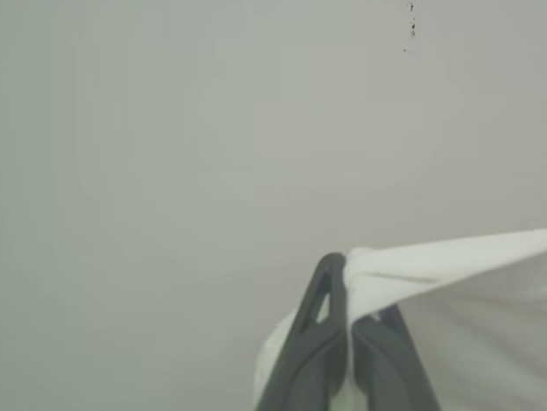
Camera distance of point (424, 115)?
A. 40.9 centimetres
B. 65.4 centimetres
A
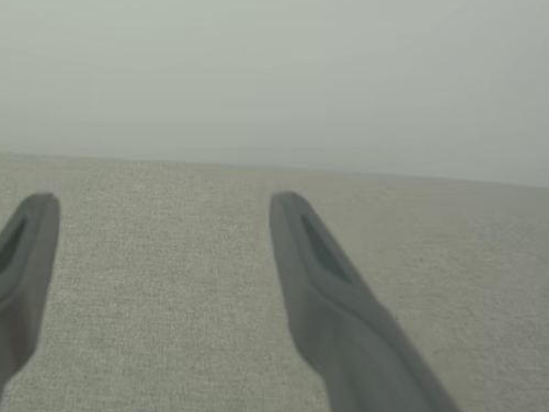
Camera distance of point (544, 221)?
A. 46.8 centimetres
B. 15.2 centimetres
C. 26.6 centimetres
A
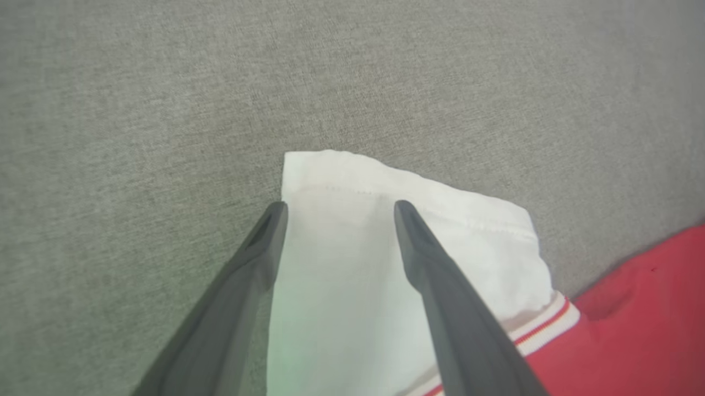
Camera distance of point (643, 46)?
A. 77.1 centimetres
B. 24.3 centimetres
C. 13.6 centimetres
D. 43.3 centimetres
B
